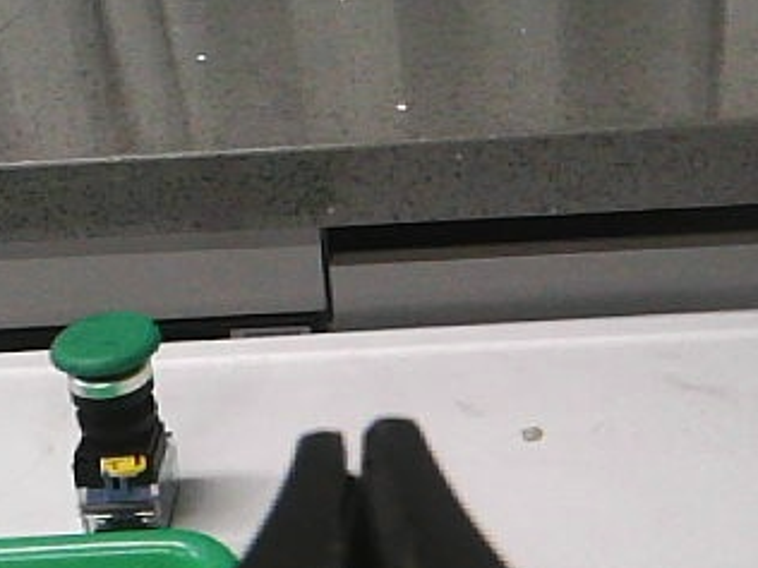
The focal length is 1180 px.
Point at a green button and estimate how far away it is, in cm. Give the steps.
Position in the image: (101, 346)
Edges: (51, 354), (159, 336)
Size in the image = √((159 - 51)² + (354 - 336)²) = 109 px
Actual size ≈ 3.8 cm
Distance from the camera = focal length × actual size / size in the image = 1180 × 3.8 / 109 = 41.1 cm
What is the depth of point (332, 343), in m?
0.554
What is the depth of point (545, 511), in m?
0.430
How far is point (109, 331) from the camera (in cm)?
42.4
